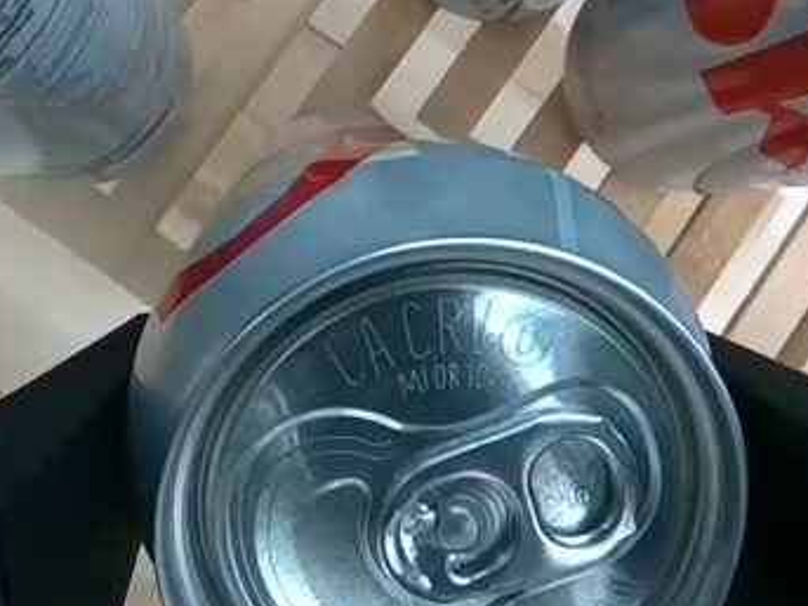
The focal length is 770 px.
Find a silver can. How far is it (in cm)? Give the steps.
Location: (434, 432)
Edge pixels: (133, 390), (724, 390)
Apparent size = 724 - 133 = 591 px
True size: about 5.8 cm
Depth = focal length * true size / apparent size = 770 * 5.8 / 591 = 7.6 cm
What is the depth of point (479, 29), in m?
0.21
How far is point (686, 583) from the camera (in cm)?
7.7
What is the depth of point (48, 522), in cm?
6.8
